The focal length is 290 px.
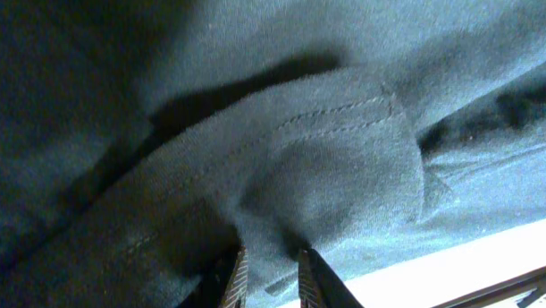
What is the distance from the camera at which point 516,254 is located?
308 mm

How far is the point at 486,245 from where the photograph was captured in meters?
0.264

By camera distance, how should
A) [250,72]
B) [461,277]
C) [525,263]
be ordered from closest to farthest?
[250,72], [461,277], [525,263]

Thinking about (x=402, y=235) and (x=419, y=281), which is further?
(x=419, y=281)

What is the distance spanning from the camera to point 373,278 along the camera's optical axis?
0.795ft

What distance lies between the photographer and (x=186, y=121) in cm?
9.8

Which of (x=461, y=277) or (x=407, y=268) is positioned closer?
(x=407, y=268)

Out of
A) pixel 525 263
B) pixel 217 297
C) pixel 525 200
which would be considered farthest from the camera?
pixel 525 263

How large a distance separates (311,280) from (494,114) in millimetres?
120

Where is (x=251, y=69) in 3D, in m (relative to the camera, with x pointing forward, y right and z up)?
(0.092, -0.007, 0.027)

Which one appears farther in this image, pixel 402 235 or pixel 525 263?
pixel 525 263

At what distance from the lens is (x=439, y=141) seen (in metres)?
0.131

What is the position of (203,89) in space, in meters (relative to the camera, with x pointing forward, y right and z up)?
(0.092, -0.022, 0.020)

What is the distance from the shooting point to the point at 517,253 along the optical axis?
12.08 inches

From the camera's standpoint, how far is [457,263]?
278mm

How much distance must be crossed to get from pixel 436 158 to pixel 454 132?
14mm

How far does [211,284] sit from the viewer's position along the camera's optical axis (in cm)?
6.6

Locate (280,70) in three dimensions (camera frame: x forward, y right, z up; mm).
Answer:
(95, 2, 27)

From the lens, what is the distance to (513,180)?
0.601 feet

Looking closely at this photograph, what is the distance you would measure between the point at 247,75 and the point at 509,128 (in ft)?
0.403

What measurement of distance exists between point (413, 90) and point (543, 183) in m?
0.169

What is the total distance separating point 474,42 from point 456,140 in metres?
0.046

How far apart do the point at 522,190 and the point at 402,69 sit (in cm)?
16.4
